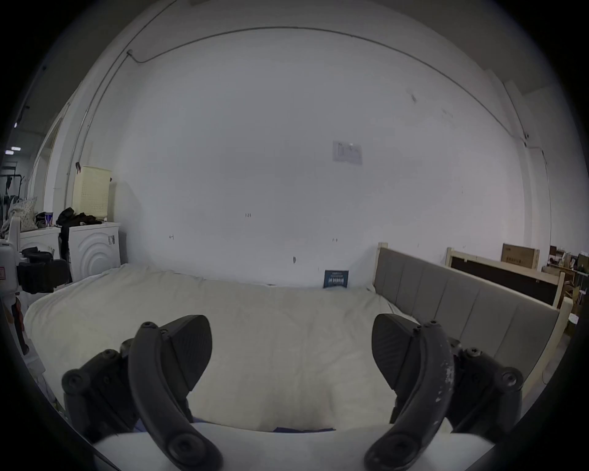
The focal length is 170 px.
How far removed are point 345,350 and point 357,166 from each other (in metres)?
1.141

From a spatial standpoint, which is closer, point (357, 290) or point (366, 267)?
point (357, 290)

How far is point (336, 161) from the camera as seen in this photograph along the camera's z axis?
3.741 ft

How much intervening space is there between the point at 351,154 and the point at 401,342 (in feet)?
4.277

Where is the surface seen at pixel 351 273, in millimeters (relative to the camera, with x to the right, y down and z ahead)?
(414, 277, 1210)

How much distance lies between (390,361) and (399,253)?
97.2 cm

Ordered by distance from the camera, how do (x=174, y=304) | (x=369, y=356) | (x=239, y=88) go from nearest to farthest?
1. (x=369, y=356)
2. (x=174, y=304)
3. (x=239, y=88)

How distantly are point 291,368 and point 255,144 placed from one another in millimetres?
1284

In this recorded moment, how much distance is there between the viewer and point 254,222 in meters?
1.165

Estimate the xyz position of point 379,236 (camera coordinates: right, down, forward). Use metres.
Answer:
(0.632, 0.003, 1.194)

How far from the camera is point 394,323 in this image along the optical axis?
74 millimetres

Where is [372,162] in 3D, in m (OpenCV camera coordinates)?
(0.585, -0.555, 1.145)

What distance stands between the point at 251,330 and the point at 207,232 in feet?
2.698

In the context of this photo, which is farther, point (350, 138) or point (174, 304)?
point (350, 138)

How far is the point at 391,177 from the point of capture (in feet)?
3.798

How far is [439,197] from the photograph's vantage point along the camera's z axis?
3.861 ft

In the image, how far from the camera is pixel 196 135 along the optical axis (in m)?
1.088

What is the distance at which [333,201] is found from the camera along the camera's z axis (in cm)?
116.6

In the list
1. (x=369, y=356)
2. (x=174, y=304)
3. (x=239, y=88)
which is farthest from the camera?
(x=239, y=88)

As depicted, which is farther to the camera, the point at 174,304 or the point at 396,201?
the point at 396,201

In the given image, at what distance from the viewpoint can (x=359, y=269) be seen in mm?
1209

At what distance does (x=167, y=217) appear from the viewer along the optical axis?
1142 millimetres

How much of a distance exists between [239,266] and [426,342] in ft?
4.054
